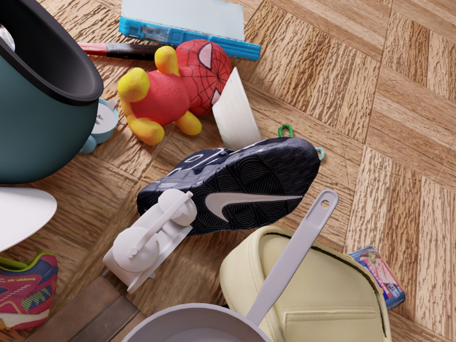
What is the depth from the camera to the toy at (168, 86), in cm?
70.6
